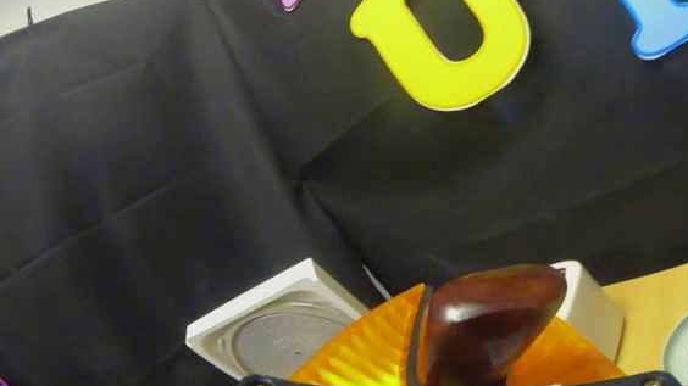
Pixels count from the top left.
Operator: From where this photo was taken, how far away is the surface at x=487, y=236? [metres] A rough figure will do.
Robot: 0.72 metres or so.
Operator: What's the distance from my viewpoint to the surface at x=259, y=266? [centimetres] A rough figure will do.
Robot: About 101 centimetres from the camera.
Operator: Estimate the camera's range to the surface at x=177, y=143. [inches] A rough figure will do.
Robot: Roughly 41 inches from the viewpoint.
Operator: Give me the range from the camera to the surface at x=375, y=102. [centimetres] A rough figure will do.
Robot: The surface at x=375, y=102 sits about 76 centimetres away.
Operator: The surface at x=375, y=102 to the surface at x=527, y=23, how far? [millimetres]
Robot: About 354 millimetres.
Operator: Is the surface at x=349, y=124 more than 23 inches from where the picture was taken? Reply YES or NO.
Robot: YES
